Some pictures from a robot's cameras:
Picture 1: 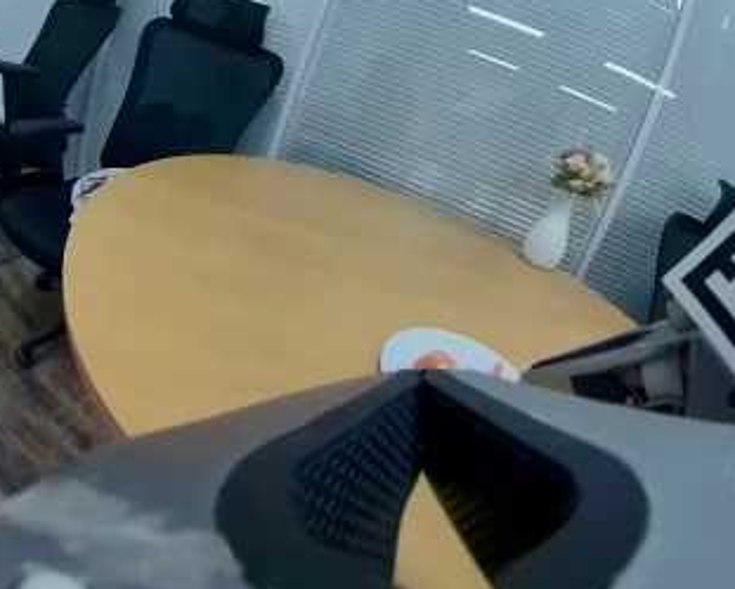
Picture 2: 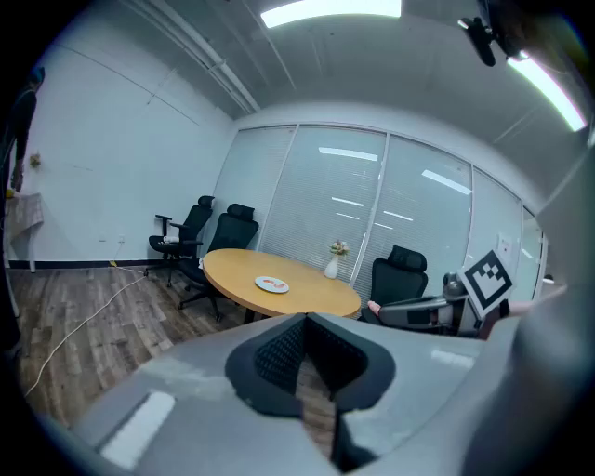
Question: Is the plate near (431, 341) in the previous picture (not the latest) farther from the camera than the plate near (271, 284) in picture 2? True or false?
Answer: false

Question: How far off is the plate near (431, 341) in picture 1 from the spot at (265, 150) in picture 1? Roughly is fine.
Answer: about 983 millimetres

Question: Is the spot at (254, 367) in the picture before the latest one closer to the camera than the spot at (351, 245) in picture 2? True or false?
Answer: true

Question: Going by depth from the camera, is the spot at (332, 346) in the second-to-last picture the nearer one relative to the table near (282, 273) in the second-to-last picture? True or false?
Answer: true

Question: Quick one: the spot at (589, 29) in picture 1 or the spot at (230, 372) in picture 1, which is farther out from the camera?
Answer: the spot at (589, 29) in picture 1

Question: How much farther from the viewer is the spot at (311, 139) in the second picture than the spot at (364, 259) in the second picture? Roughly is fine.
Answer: about 212 millimetres

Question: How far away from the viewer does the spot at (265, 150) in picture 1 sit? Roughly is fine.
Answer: about 1099 millimetres

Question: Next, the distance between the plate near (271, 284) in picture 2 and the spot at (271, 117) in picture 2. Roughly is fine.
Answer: about 2212 millimetres

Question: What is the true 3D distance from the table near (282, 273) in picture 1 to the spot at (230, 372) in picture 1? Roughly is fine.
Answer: about 162 millimetres

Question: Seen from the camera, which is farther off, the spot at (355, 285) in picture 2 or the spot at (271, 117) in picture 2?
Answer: the spot at (271, 117) in picture 2

